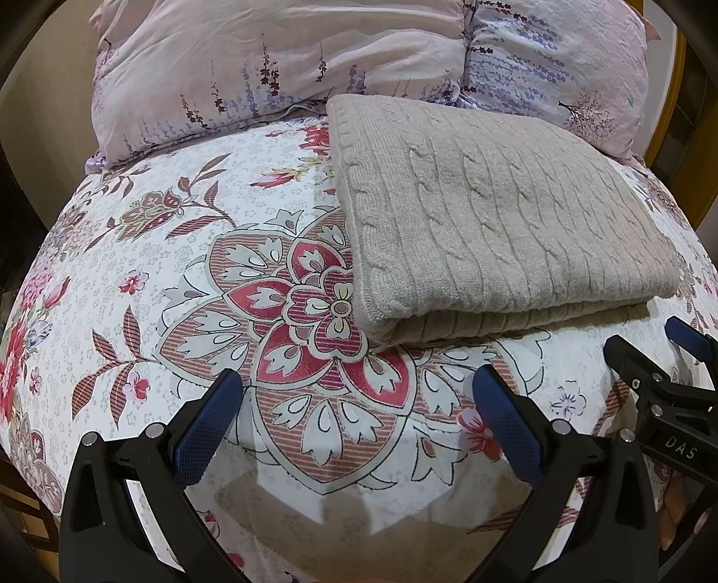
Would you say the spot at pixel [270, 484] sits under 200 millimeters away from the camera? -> Yes
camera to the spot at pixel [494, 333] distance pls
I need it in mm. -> Maybe 121 millimeters.
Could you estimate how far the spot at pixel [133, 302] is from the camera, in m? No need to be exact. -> It's 0.13 meters away.
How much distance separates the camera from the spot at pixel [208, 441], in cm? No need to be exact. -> Its depth is about 7 centimeters.
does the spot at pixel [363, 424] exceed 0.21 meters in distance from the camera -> No
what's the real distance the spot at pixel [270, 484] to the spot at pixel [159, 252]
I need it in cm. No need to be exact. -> Close to 16 centimeters.
